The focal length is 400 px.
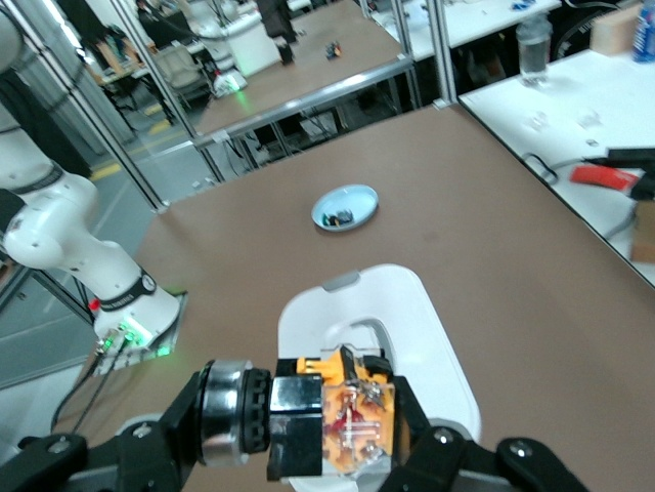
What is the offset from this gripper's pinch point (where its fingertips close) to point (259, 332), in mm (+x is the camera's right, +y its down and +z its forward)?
(-142, 124, 695)

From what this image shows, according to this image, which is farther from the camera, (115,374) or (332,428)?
(115,374)

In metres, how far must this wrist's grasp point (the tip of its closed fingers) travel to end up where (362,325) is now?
0.427

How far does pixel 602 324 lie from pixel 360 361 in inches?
25.39

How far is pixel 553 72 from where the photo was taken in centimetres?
130.5

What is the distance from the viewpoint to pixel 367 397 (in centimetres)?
12.8

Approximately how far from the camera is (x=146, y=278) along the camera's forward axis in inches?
37.27

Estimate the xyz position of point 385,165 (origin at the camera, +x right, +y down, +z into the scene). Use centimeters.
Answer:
(16.9, -25.0, 120.8)

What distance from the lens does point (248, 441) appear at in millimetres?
125

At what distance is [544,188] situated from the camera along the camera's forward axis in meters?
0.901

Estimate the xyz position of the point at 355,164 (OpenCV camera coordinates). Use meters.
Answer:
(0.082, -0.267, 1.275)

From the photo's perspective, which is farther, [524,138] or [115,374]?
[524,138]

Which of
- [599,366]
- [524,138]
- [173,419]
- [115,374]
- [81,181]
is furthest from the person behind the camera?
[524,138]

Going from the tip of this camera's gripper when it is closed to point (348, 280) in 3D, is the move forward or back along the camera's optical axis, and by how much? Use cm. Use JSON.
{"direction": "forward", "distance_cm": 49.9}

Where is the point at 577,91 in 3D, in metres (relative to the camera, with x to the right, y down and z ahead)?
(0.737, -0.464, 1.168)

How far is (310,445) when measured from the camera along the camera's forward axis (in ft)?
0.409

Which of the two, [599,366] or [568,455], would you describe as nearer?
[568,455]

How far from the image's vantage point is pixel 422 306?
57.4cm

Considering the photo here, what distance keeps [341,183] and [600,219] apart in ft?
2.227

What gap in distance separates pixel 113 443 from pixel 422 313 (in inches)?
19.52

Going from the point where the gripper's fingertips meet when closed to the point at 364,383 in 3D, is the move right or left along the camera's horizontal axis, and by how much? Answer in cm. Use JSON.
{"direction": "right", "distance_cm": 2.2}

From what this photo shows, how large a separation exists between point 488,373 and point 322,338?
272 millimetres

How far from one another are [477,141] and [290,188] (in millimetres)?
590

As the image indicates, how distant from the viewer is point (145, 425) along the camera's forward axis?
0.115 m

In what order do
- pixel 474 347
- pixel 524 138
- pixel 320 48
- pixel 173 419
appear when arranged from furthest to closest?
pixel 320 48 → pixel 524 138 → pixel 474 347 → pixel 173 419

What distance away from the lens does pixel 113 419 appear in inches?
32.03

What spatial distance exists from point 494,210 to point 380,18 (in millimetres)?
2358
